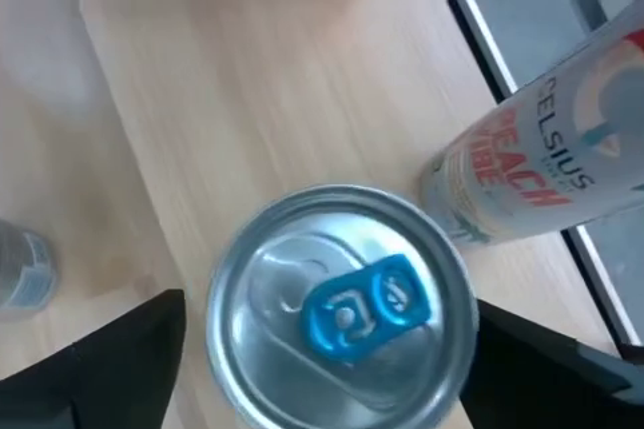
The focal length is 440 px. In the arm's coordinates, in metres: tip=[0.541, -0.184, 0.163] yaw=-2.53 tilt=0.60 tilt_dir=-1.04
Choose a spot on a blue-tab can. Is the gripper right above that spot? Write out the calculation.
Blue-tab can: pixel (341, 314)
Going straight down, the gripper lands at: (319, 309)
Gap right in the picture ≈ 0.000 m
Gap up in the picture ≈ -0.003 m
Picture right, in the arm's axes = (cos(yaw), sin(yaw)) = (cos(-2.53), sin(-2.53)) = (-0.819, -0.574)
Picture up, in the arm's axes = (-sin(yaw), cos(yaw)) = (0.574, -0.819)
Move = gap right × picture right + gap up × picture up = 0.000 × (-0.819, -0.574) + (-0.003) × (0.574, -0.819) = (-0.002, 0.002) m
Target = tip + move = (0.541, -0.184) + (-0.002, 0.002) = (0.539, -0.182) m
Distance to move = √((-0.002)² + 0.002²) = 0.003 m
Lined up (within 0.02 m)? 0.003 < 0.02, so yes
